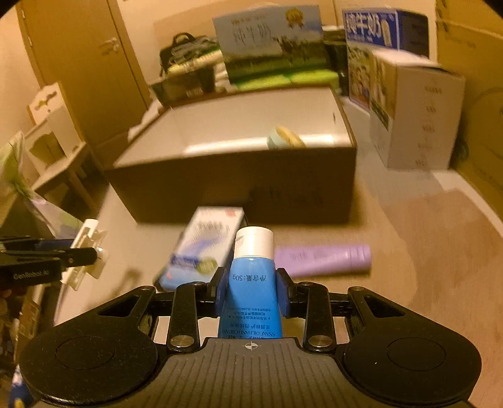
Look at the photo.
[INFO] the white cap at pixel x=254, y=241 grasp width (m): 0.024
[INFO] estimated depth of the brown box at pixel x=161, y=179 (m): 0.285
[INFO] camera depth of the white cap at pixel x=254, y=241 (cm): 14.3
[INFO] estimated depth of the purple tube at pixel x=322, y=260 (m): 0.239
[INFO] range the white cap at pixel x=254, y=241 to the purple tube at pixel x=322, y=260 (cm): 12.5
